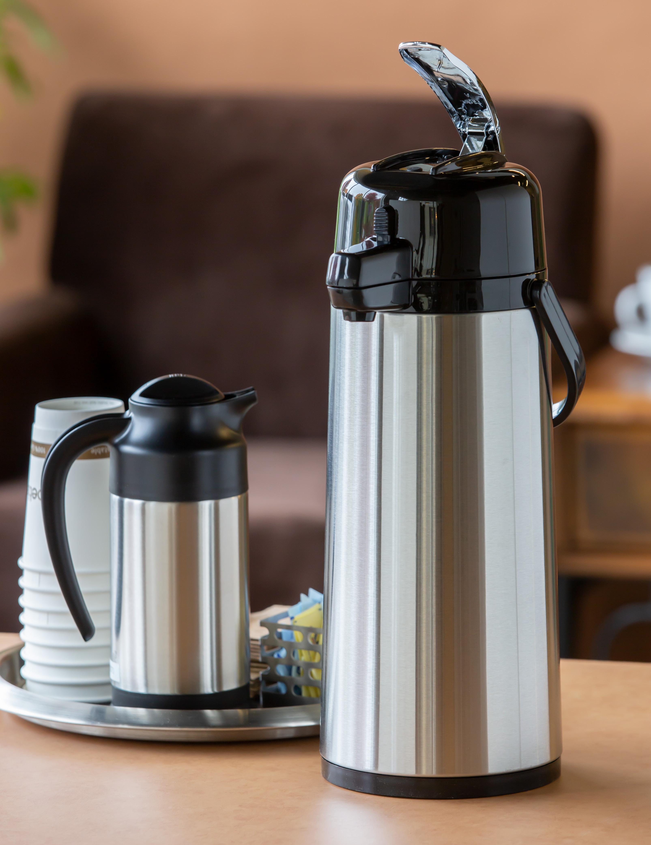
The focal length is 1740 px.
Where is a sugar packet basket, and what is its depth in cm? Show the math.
Pixel: (290, 662)
Opposite edges: (286, 611), (292, 706)
Size in the image = √((292 - 286)² + (706 - 611)²) = 95 px
True size ≈ 6.6 cm
Depth = focal length · true size / size in the image = 1740 · 6.6 / 95 = 120.9 cm
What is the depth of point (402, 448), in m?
1.024
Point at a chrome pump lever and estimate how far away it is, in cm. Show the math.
Pixel: (457, 95)
Opposite edges: (417, 41), (501, 152)
Size in the image = √((501 - 417)² + (152 - 41)²) = 139 px
True size ≈ 8.6 cm
Depth = focal length · true size / size in the image = 1740 · 8.6 / 139 = 107.7 cm
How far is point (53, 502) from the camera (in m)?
1.140
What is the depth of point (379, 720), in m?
1.038
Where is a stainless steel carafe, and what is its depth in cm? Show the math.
Pixel: (442, 468)
Opposite edges: (437, 792), (447, 52)
Size in the image = √((447 - 437)² + (792 - 52)²) = 740 px
True size ≈ 43.9 cm
Depth = focal length · true size / size in the image = 1740 · 43.9 / 740 = 103.2 cm
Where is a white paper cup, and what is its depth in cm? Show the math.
Pixel: (77, 487)
Opposite edges: (72, 398), (75, 569)
Size in the image = √((75 - 72)² + (569 - 398)²) = 171 px
True size ≈ 11.9 cm
Depth = focal length · true size / size in the image = 1740 · 11.9 / 171 = 121.1 cm
